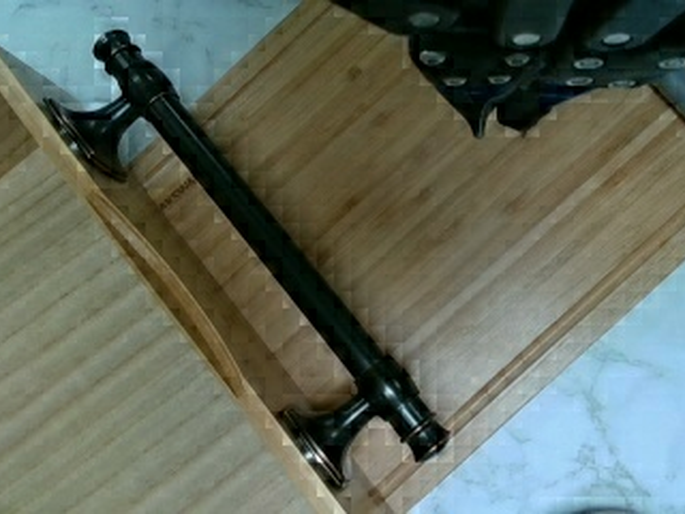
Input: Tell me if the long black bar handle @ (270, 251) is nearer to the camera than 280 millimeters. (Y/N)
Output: N
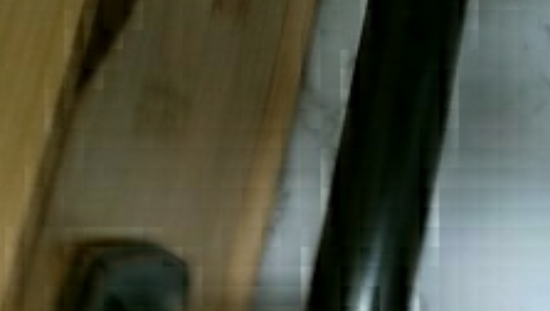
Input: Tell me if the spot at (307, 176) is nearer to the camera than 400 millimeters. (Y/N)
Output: Y
